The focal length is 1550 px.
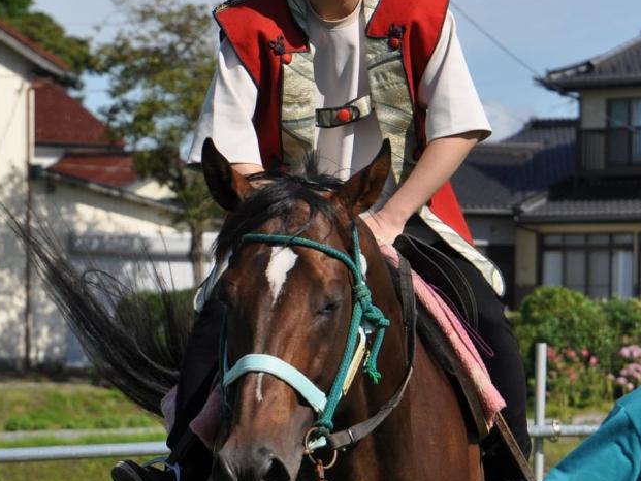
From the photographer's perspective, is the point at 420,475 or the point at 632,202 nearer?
the point at 420,475

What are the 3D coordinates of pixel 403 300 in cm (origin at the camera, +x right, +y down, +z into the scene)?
(24, 17, 447)

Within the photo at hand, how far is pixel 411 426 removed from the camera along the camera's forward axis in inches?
176

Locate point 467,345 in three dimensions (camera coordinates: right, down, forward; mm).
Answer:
(465, 332, 4908)

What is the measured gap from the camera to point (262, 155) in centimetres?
509

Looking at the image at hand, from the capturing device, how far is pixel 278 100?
4.99 metres

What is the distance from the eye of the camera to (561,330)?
24.9 meters

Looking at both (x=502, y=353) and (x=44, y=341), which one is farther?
(x=44, y=341)

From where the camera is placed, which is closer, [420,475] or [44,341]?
[420,475]

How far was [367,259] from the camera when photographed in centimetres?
420

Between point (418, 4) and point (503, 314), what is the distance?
3.59ft

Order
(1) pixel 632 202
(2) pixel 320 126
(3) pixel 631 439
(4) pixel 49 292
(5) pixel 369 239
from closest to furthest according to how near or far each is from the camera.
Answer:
1. (3) pixel 631 439
2. (5) pixel 369 239
3. (2) pixel 320 126
4. (4) pixel 49 292
5. (1) pixel 632 202

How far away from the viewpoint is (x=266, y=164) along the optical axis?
509 centimetres

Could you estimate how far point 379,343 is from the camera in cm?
412

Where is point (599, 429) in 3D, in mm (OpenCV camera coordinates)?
(533, 363, 2956)

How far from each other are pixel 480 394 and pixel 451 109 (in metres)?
0.92

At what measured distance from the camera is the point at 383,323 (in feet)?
13.5

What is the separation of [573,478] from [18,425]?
19459 mm

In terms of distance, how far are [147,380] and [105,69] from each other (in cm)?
2405

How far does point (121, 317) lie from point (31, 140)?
25.4 m

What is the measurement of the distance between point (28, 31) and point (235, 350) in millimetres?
53634

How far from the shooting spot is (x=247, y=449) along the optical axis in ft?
11.2

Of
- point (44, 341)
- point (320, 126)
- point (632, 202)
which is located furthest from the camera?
point (632, 202)
